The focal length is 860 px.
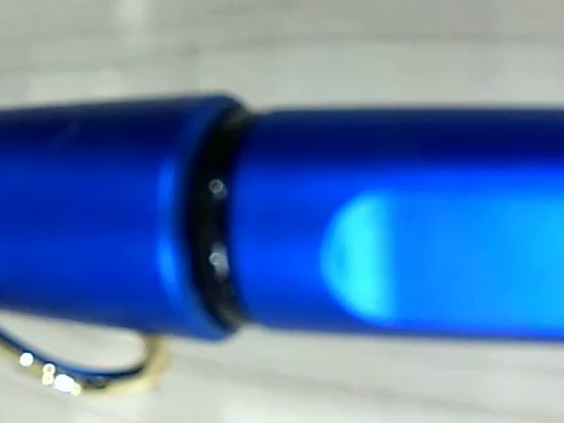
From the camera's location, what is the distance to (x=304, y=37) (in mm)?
65

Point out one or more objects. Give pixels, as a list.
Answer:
- blue pen [274, 222]

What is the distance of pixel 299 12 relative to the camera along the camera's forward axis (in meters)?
0.07

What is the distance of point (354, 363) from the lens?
0.215ft

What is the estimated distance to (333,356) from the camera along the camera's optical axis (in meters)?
0.07

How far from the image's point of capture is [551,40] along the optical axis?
2.13 inches

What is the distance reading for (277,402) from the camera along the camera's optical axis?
0.07m

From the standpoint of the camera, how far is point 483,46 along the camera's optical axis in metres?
0.06

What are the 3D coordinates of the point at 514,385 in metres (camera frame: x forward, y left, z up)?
(0.058, -0.017, -0.013)

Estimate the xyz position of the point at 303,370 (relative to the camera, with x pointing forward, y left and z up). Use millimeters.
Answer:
(68, -2, -13)

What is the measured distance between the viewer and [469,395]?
0.199 feet
